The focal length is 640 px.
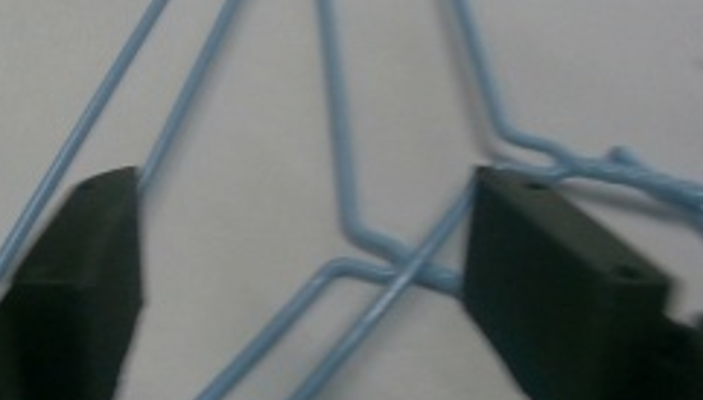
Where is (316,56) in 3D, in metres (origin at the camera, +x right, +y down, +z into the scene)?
(-0.013, -0.050, 0.221)

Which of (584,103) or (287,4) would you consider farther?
(287,4)

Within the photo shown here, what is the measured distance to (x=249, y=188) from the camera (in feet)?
0.65

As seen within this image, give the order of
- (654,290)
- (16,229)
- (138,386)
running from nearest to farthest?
(654,290) → (138,386) → (16,229)

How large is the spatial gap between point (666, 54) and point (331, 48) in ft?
0.34

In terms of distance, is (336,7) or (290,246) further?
(336,7)

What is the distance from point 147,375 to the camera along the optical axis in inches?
6.70

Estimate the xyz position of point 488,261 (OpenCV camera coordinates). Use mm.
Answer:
(20, 9, 101)

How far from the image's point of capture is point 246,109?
212 mm

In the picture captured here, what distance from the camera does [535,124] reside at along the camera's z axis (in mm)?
205

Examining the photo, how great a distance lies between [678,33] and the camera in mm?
219

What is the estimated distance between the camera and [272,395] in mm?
168

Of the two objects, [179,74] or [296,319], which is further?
[179,74]

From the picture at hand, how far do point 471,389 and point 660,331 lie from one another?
3.77 inches

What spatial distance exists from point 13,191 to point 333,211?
0.11m

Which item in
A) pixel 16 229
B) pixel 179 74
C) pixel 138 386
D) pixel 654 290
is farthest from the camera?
pixel 179 74

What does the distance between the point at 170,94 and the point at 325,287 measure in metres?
0.09

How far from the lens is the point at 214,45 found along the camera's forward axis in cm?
22.5

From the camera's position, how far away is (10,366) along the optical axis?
0.06 m

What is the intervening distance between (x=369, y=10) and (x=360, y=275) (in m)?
0.10

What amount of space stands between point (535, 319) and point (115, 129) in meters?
0.17

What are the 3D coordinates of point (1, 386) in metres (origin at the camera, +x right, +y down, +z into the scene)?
(-0.033, 0.018, 0.055)

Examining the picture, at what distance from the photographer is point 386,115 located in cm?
20.8
